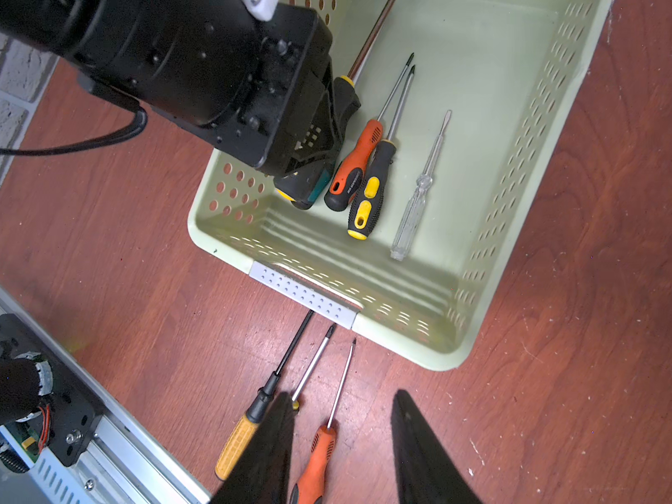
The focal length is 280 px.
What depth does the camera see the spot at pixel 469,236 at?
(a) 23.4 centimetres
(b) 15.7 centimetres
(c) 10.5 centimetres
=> a
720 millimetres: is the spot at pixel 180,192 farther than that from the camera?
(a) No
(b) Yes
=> a
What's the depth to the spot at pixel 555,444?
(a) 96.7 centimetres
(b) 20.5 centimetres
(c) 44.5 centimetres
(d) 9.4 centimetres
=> b
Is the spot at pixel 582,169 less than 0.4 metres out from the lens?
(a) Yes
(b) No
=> a
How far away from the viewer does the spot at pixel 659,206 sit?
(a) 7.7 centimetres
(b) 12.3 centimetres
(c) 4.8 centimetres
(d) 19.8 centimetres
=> d
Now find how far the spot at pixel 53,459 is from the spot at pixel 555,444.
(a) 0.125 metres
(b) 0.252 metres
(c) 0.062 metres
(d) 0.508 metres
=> d
